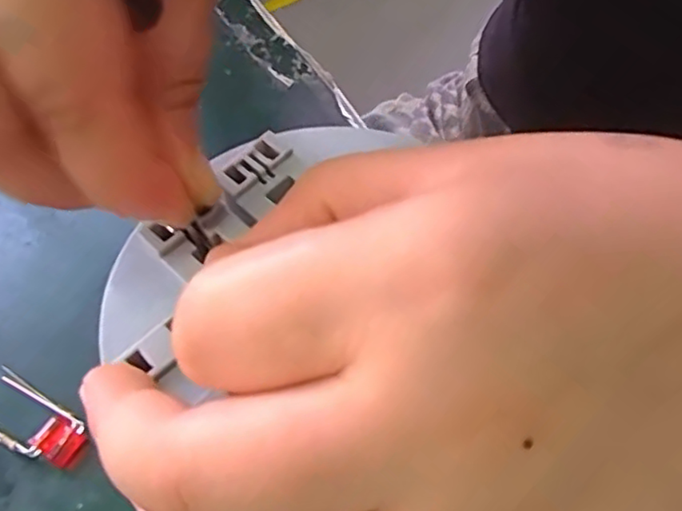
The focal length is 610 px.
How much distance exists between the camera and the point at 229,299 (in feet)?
0.294

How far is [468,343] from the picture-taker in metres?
0.080

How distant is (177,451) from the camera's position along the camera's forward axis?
0.087 metres

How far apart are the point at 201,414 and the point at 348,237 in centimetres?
3.5

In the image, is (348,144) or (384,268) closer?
(384,268)

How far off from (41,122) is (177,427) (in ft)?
0.207

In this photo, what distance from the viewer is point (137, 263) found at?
15.5 cm

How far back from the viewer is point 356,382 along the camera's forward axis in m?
0.083

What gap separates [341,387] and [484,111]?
0.878 ft

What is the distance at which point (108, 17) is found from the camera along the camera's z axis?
0.106 metres

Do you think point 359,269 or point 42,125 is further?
point 42,125

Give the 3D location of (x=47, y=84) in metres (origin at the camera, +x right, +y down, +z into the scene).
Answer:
(-0.052, -0.030, 0.106)

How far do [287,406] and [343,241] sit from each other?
0.025 meters

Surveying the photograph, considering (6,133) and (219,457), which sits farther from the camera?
(6,133)

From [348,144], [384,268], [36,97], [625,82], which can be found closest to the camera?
[384,268]

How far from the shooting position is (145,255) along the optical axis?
0.156 metres

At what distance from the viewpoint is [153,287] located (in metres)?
0.153

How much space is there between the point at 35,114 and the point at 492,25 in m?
0.314

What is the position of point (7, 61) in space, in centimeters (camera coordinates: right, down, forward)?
(-5.8, -3.4, 10.4)

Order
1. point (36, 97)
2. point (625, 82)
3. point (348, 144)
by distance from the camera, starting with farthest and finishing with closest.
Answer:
1. point (625, 82)
2. point (348, 144)
3. point (36, 97)

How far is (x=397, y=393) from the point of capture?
3.19 inches

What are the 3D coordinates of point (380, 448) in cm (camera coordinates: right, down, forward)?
(0.5, 2.6, 8.1)
